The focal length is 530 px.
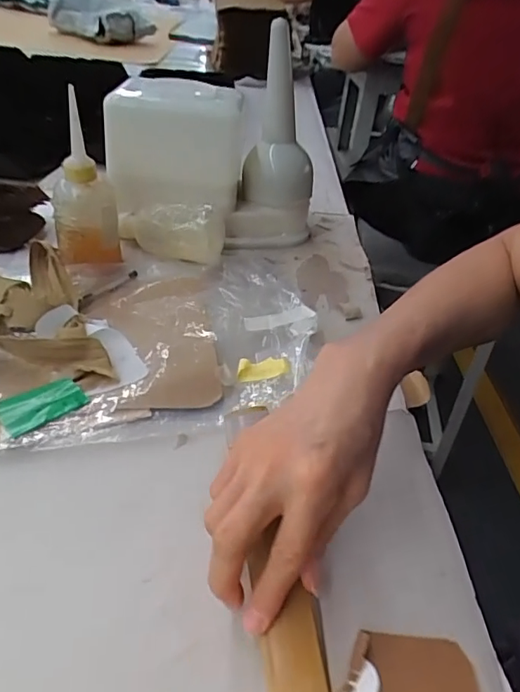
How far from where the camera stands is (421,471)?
381mm

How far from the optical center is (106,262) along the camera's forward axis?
56.5cm

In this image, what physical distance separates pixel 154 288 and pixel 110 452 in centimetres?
20.7

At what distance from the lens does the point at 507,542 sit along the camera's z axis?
4.131 feet

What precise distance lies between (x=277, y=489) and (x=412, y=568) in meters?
0.127

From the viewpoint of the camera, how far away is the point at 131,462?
0.381 meters

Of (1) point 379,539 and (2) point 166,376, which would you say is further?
(2) point 166,376

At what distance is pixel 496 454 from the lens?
1272 millimetres

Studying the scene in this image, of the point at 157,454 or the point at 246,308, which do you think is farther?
the point at 246,308

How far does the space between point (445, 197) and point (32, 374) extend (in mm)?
807

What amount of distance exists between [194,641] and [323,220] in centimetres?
59.1

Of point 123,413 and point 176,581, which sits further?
point 123,413

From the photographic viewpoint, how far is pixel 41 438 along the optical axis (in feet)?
1.241

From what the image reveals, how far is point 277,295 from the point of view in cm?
54.6

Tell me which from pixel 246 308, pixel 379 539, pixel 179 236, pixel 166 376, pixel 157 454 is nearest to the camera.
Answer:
pixel 379 539

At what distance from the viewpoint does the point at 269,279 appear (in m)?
0.571

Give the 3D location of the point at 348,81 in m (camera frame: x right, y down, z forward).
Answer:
(0.220, -0.660, 1.314)

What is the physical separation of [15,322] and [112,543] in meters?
0.234

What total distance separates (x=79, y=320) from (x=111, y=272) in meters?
0.097

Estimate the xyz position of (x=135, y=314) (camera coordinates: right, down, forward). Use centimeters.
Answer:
(-12.2, -3.1, 51.9)

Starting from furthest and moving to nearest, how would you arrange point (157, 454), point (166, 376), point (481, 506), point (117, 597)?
point (481, 506) > point (166, 376) > point (157, 454) > point (117, 597)

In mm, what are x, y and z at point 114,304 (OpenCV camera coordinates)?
(-144, -42, 524)

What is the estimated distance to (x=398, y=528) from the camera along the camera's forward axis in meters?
0.352
